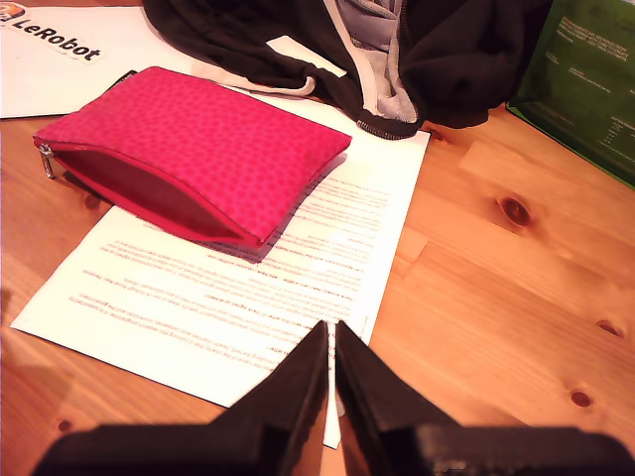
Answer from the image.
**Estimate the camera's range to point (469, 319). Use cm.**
Approximately 30.0 centimeters

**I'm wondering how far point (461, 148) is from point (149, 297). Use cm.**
Approximately 29.8 centimeters

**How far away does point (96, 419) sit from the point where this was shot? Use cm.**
Approximately 24.2 centimeters

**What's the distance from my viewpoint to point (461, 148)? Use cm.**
Approximately 41.8 centimeters

